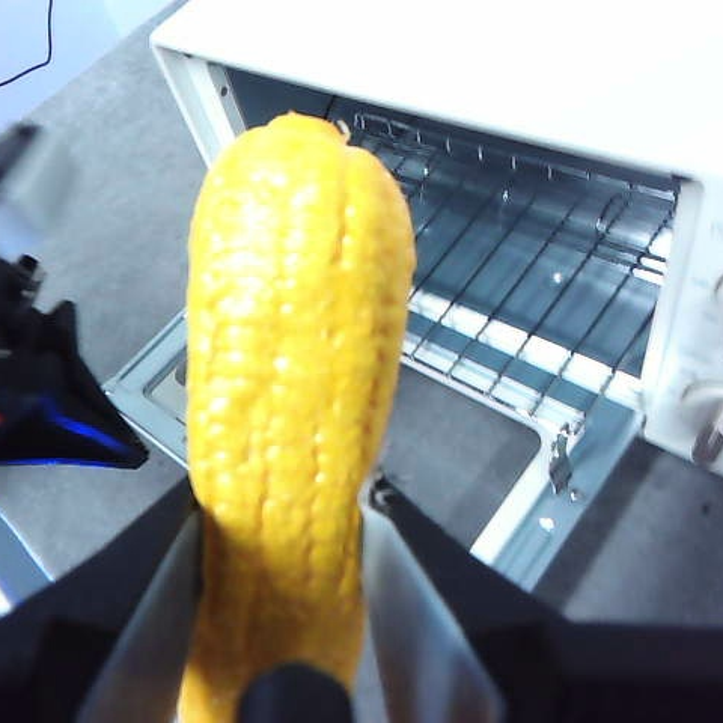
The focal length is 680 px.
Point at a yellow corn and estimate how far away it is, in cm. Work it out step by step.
Position in the image: (297, 378)
Edge pixels: (187, 416), (386, 420)
Span in the image = √((386 − 187)² + (420 − 416)²) = 199 px
Physical span ≈ 3.4 cm
Distance = focal length × physical span ÷ span in the image = 680 × 3.4 ÷ 199 = 11.6 cm
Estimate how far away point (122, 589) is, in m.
0.086
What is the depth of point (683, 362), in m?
0.296
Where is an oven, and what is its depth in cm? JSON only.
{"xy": [514, 74], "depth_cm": 27.6}
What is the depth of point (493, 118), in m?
0.266
